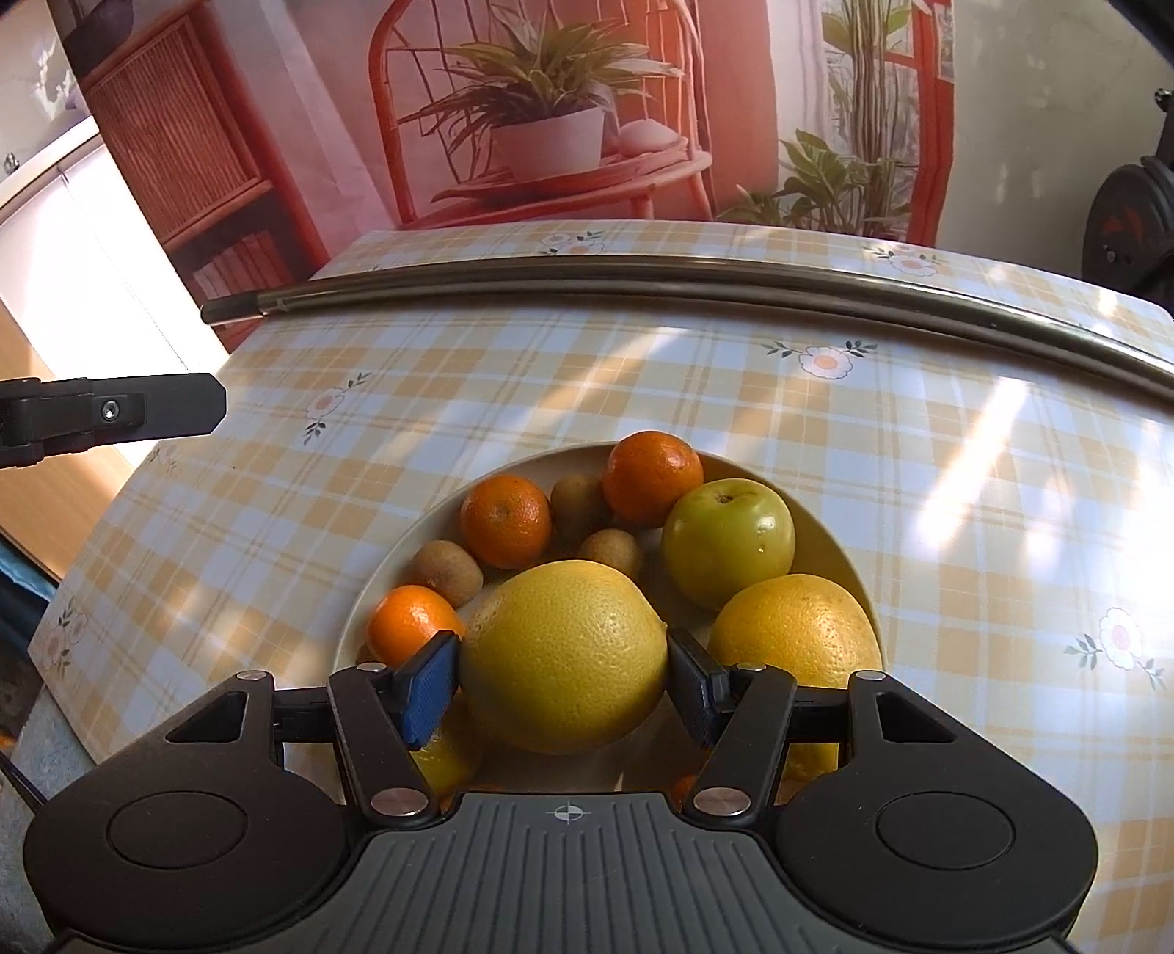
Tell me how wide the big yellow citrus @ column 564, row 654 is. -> 4.7 centimetres
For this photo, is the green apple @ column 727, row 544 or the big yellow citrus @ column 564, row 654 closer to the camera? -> the big yellow citrus
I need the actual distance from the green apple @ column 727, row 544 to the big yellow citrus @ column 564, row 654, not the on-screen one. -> 8.3 centimetres
